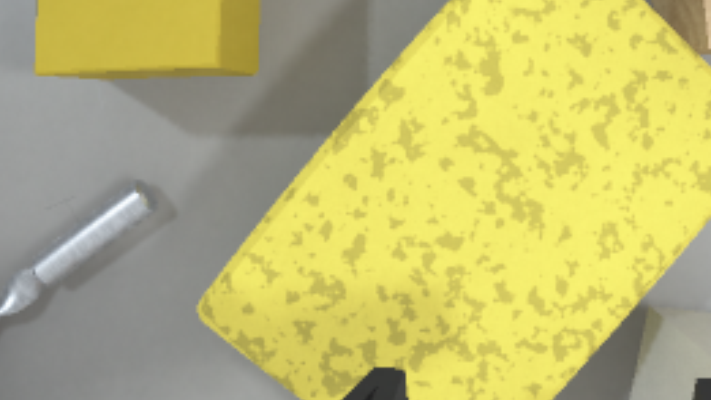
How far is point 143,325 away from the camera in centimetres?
17.7

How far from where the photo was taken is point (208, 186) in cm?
17.2

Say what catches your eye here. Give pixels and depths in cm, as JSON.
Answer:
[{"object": "sponge", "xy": [491, 205], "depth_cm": 13.8}]

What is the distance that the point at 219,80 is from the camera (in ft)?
0.554

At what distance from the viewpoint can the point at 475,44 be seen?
13.5cm
